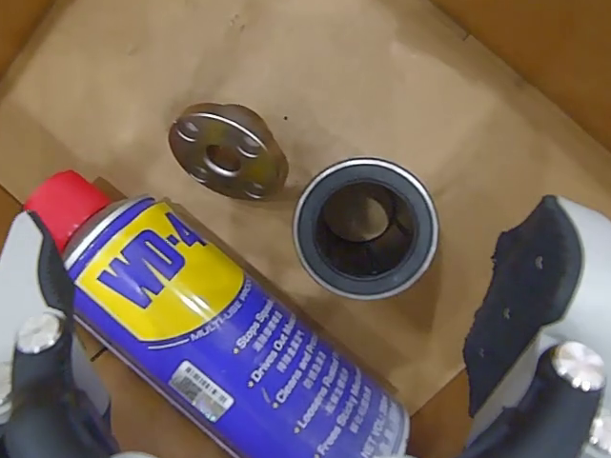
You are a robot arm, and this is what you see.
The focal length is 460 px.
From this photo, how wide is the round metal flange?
Roughly 5.7 cm.
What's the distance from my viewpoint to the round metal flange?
Roughly 20.5 cm.
